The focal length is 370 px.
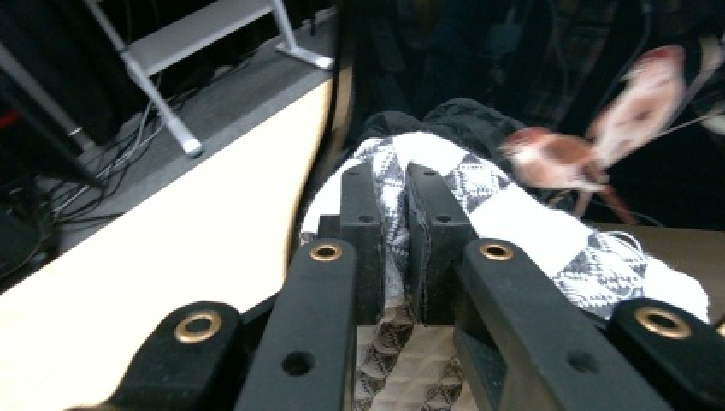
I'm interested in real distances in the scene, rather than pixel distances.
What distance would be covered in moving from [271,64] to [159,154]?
31.63 inches

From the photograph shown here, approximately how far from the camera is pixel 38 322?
0.324 meters

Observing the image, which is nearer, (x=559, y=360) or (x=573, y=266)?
(x=559, y=360)

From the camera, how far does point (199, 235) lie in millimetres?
355

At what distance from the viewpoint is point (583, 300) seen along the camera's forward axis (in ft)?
0.257

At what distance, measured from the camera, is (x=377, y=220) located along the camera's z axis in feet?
0.262

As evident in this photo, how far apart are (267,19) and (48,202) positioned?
4.939 feet

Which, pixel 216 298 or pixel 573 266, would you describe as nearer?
pixel 573 266

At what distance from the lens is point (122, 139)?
6.051 ft

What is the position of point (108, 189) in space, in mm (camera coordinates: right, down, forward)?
(-1105, -74, 1606)

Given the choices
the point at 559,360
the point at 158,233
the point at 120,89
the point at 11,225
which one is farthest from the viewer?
the point at 120,89

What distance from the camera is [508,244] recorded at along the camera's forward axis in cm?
7.6

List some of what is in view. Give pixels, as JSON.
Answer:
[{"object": "fabric", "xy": [477, 197]}]

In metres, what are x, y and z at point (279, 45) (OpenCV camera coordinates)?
(-0.479, -0.933, 2.150)

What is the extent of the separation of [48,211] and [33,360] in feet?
5.004

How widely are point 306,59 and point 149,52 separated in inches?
29.07

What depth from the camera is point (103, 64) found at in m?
1.704

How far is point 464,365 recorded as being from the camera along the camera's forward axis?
0.244 feet
